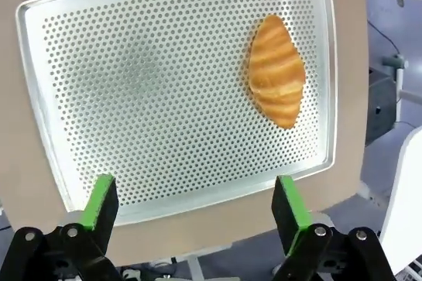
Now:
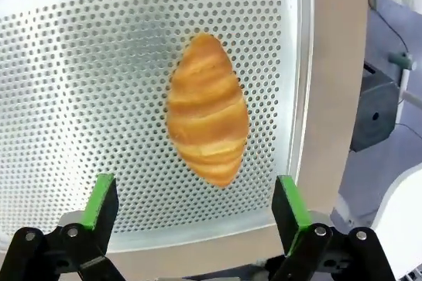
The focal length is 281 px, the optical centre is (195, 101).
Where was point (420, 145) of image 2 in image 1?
hidden
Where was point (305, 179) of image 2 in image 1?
[340, 129]
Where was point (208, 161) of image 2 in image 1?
[283, 100]
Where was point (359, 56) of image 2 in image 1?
[365, 32]
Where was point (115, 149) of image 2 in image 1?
[208, 107]
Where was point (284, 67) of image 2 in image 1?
[318, 40]
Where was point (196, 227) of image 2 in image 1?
[265, 177]
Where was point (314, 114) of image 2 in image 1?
[341, 76]
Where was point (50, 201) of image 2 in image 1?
[147, 162]
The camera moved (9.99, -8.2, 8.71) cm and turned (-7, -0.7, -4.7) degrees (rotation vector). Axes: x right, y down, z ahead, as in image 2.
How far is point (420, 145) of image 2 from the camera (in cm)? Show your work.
Same point in image 1: hidden, so can't triangulate
Depth by eye ≈ 167.3 cm
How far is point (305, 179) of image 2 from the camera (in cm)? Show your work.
Same point in image 1: (340, 129)
Lens distortion: too large to triangulate
Depth by eye ≈ 32.2 cm
